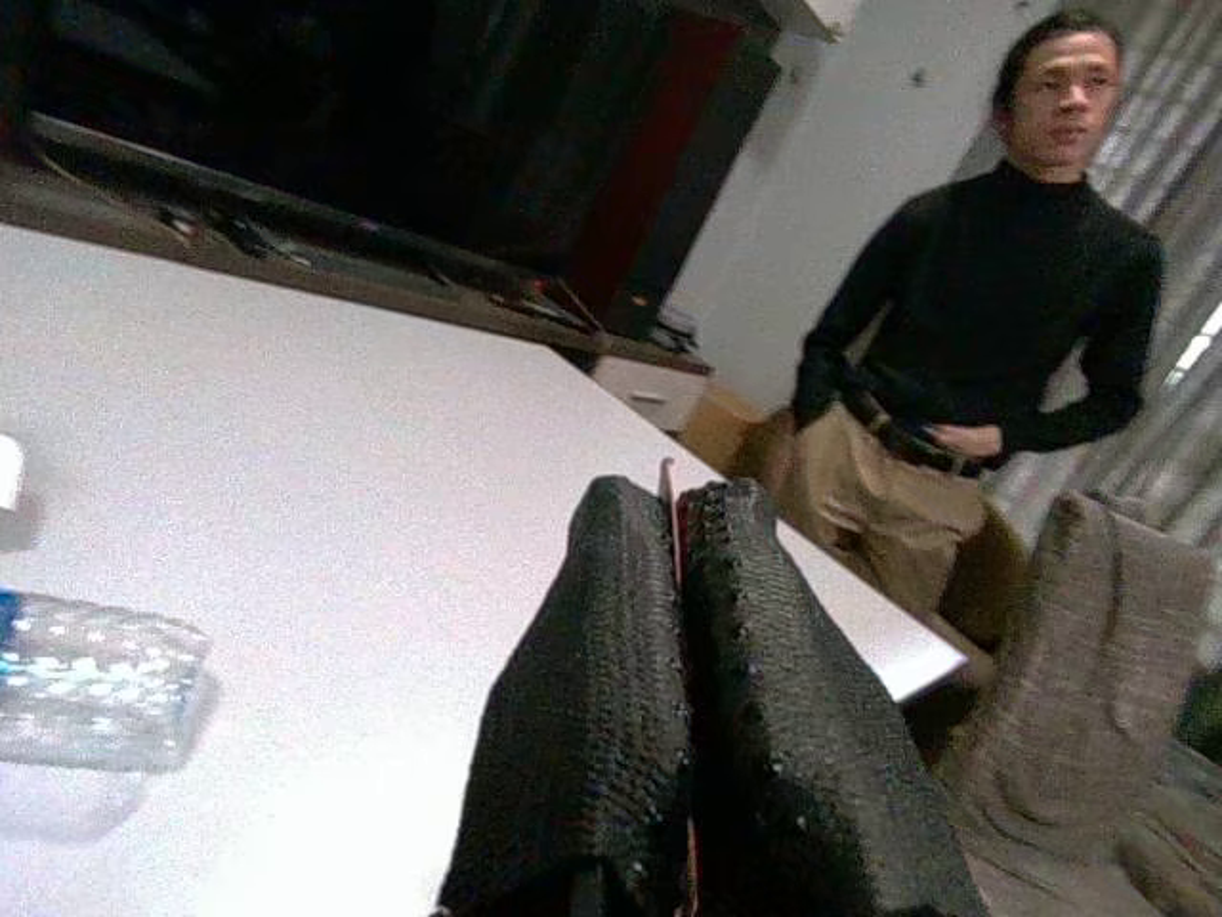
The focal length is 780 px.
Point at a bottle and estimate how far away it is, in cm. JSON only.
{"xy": [100, 682], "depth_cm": 25.0}
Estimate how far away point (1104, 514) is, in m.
0.982
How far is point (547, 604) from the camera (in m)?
0.074
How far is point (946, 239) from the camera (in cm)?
122.8
